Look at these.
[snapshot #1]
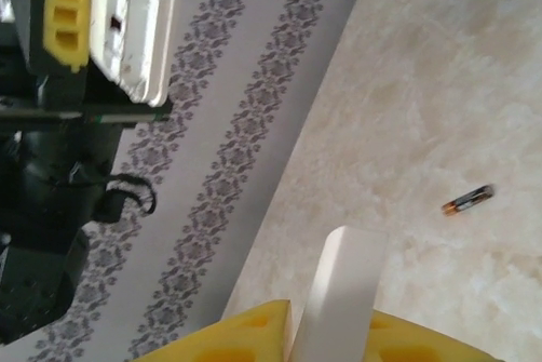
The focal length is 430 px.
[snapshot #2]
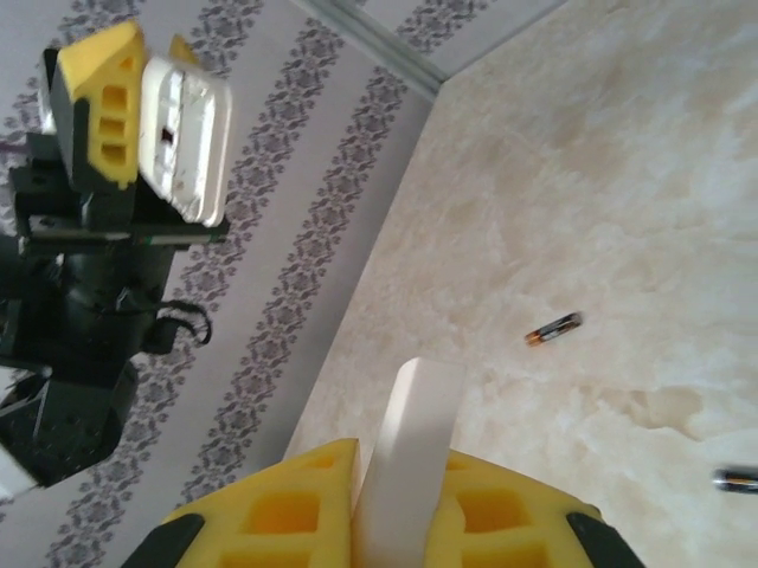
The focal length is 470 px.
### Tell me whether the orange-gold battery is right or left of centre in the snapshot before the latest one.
right

